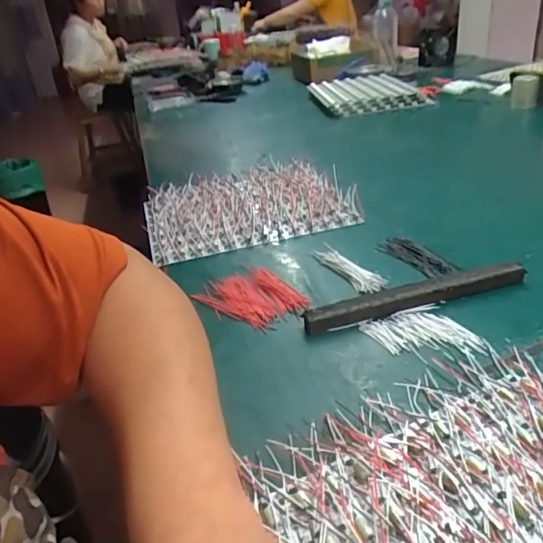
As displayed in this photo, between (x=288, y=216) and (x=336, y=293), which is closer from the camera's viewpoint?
(x=336, y=293)

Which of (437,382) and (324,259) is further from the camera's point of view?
(324,259)

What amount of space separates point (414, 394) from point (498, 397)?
0.202 ft

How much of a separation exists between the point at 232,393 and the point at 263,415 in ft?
0.127

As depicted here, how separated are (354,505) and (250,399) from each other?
0.119m

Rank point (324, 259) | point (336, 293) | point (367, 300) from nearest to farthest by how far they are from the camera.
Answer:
point (367, 300), point (336, 293), point (324, 259)

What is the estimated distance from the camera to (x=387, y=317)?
492 mm

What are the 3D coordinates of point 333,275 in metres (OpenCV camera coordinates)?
(0.072, 0.005, 0.579)

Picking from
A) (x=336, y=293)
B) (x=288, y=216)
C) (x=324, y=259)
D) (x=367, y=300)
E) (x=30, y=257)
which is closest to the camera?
(x=30, y=257)

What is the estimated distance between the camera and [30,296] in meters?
0.287

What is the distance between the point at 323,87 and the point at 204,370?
1417mm

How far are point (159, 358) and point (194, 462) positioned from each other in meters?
0.071

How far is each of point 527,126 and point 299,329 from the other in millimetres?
1047

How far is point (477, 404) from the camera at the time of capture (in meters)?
0.380

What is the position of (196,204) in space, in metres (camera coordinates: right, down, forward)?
(-0.121, -0.109, 0.808)

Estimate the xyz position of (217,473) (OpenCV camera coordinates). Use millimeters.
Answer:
(-27, 101, 250)

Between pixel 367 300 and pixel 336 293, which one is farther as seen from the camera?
pixel 336 293

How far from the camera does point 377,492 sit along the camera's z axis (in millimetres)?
324

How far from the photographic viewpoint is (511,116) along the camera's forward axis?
1.233 metres

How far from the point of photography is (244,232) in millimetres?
704

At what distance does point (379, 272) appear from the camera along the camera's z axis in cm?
57.1

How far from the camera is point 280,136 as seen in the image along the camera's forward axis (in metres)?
1.302

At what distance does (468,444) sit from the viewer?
0.349m
